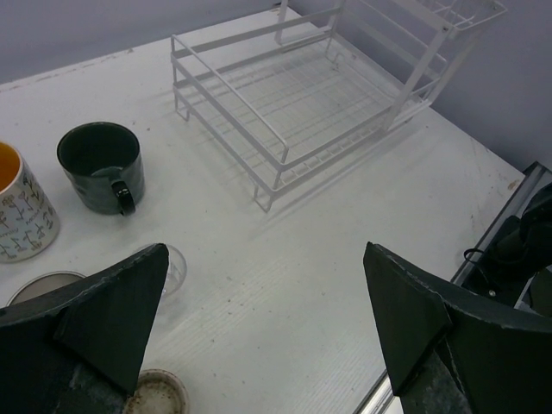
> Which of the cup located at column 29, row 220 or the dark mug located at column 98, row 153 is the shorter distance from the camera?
cup
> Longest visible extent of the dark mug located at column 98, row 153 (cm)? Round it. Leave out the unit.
11
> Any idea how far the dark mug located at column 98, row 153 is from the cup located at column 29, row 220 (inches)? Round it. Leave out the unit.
5
